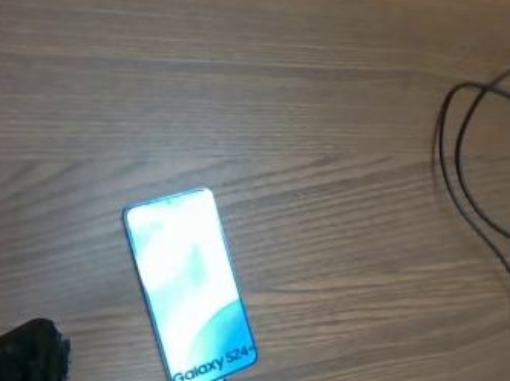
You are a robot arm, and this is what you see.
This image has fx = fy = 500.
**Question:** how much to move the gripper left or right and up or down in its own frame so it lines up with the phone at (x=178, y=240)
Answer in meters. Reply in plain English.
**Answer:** To line the gripper up with the phone at (x=178, y=240) in its own frame, it should move 0.111 m left and 0.164 m down.

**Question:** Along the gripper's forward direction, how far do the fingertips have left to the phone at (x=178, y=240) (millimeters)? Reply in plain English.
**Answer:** The forward distance from the fingertips along the approach axis to the phone at (x=178, y=240) is 279 mm.

